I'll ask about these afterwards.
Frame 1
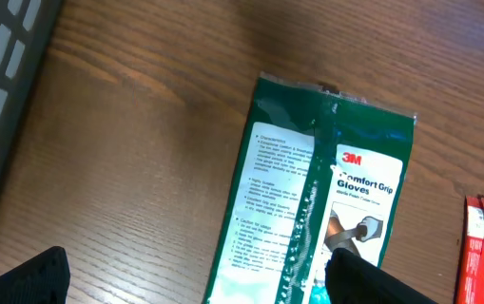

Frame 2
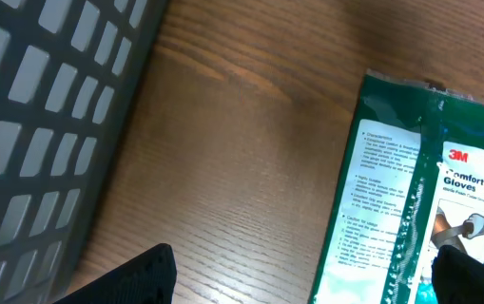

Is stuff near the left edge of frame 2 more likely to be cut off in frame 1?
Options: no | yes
yes
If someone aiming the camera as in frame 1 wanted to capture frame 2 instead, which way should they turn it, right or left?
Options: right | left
left
